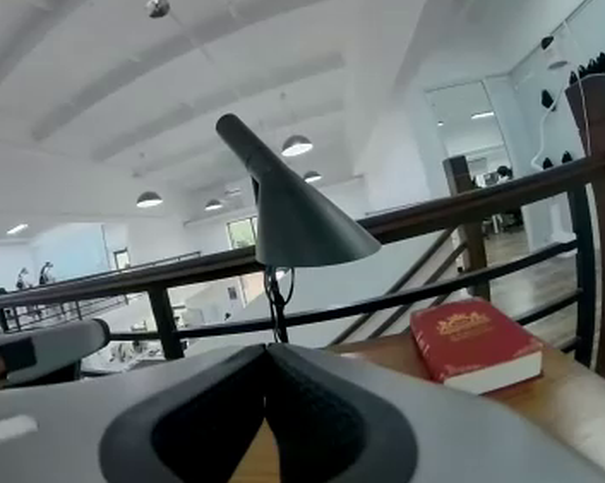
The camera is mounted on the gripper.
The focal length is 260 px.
which one is more distant pixel <407, 252> or pixel <335, 168>
Answer:
pixel <335, 168>
Q: distance between pixel <43, 124> and pixel <45, 242>? In centimeters, please.
Answer:
560 centimeters
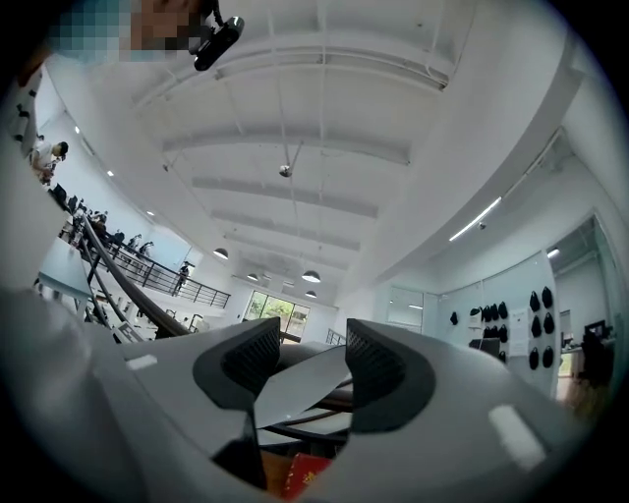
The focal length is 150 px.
which one is more distant pixel <316, 210> or pixel <232, 303>
Answer:
pixel <232, 303>
Q: distance between pixel <374, 254> and pixel <261, 310>? In centimeters, please.
Answer:
667 centimeters
